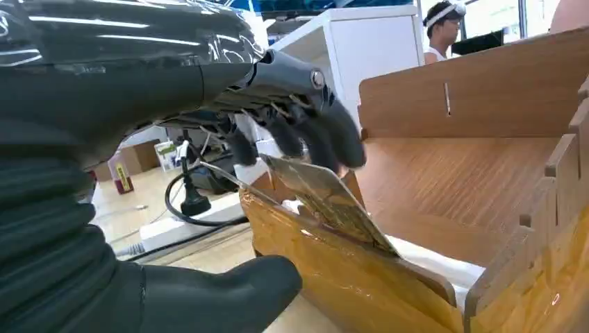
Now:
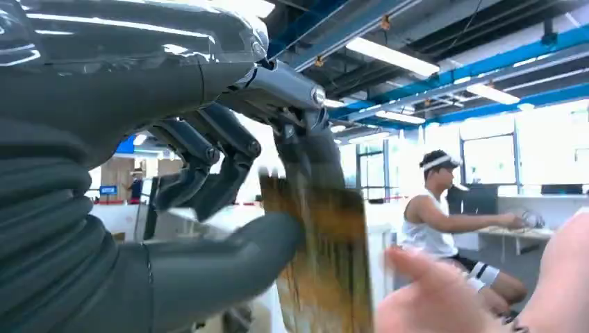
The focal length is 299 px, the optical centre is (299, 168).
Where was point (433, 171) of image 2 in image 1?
[437, 26]
